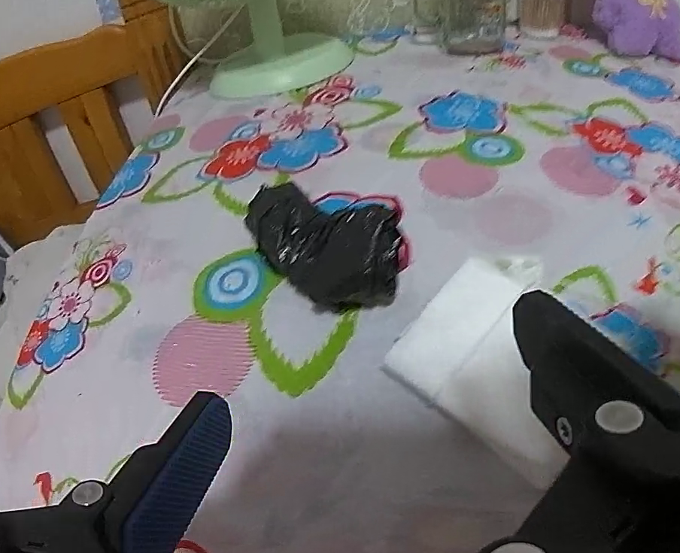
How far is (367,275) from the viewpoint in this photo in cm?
20.9

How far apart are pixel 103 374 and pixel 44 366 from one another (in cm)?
5.5

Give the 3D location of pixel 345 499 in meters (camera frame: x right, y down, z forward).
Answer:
(0.000, 0.086, 0.165)

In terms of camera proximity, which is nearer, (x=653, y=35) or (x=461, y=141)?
(x=461, y=141)

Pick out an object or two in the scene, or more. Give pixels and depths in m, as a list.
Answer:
- small cup [541,8]: 0.474 m
- crumpled black bag [334,249]: 0.215 m

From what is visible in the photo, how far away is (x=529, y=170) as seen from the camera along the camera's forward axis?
292mm

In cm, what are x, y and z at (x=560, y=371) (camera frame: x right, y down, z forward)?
(3.8, 1.7, 7.3)

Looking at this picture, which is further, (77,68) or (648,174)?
(77,68)

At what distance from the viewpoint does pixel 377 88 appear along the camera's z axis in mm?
428

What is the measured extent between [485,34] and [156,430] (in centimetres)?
48.5

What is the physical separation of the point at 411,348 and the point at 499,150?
0.194m

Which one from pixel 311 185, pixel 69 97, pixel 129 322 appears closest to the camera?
pixel 129 322

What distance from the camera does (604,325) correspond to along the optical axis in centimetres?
19.5

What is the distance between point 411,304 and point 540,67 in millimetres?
356

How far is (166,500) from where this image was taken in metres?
0.082

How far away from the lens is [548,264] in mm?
230

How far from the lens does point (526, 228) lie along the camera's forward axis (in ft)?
0.830

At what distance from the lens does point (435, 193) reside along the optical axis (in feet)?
0.949
